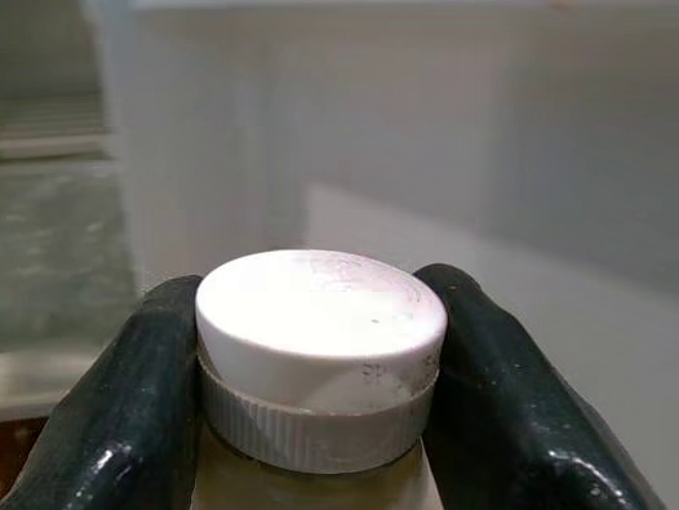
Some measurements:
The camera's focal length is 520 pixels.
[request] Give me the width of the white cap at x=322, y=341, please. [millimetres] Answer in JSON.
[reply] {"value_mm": 31}
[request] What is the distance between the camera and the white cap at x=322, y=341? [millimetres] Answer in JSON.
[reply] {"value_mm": 65}
